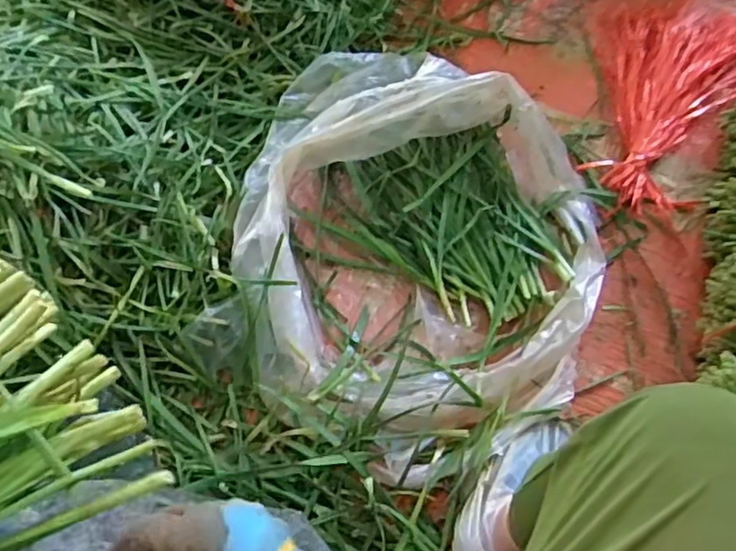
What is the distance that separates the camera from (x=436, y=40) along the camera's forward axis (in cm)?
109.9

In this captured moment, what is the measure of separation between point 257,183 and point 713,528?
0.674 metres

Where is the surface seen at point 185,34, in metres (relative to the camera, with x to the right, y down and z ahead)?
(-0.298, -0.392, 1.047)

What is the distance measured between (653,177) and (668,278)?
0.589ft

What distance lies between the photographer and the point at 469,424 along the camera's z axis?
81.3cm

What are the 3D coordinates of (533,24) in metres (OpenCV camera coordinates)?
(0.290, -0.439, 1.139)

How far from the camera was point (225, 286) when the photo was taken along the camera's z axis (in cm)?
87.3

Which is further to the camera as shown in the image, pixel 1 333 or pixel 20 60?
pixel 20 60

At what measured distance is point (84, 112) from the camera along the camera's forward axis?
2.928 feet

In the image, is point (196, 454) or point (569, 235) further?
point (569, 235)

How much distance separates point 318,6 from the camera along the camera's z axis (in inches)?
42.30

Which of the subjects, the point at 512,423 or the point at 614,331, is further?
the point at 614,331

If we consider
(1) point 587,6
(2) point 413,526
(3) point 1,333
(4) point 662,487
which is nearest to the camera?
(3) point 1,333

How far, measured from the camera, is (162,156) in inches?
35.06

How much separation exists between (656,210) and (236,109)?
666 mm

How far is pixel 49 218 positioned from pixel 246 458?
1.270 ft

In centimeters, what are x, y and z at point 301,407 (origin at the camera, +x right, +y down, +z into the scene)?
(-8.3, 16.5, 79.1)

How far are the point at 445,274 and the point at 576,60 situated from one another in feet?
1.517

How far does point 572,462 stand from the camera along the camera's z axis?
501 mm

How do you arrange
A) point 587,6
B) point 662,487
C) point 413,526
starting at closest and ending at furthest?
point 662,487 → point 413,526 → point 587,6

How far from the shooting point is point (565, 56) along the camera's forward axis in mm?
1091

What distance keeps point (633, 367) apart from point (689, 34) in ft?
1.977

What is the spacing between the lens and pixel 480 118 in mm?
971
